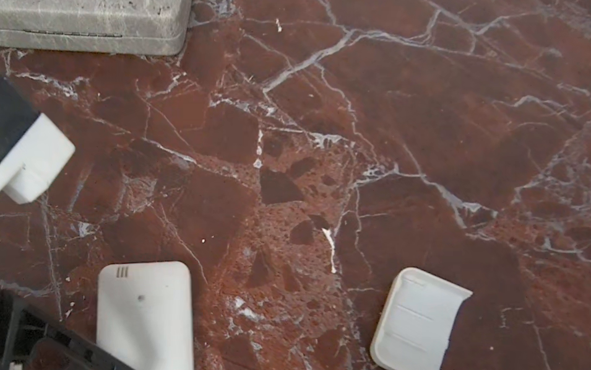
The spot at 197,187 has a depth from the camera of 27 cm.
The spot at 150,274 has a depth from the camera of 22 cm.
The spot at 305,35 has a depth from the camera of 34 cm.
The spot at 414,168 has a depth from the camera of 30 cm.
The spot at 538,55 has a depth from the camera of 36 cm.
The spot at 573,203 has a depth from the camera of 31 cm.
